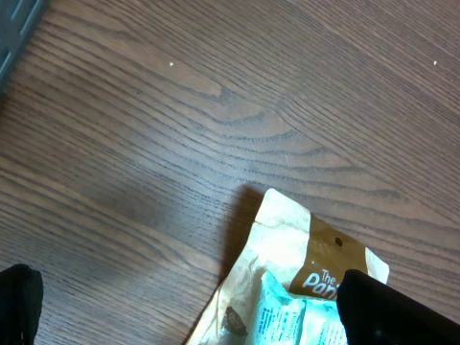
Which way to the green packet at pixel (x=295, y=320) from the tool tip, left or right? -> right
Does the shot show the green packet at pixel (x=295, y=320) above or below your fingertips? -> below
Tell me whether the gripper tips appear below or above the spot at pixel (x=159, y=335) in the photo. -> above
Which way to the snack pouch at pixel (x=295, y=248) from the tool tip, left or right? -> right
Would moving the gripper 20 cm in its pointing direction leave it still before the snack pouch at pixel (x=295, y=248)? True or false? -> false
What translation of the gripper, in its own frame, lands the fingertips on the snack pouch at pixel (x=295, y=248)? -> right 7.7 cm; down 7.1 cm; forward 10.2 cm
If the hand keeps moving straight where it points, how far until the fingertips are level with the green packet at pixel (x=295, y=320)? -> 6.5 cm
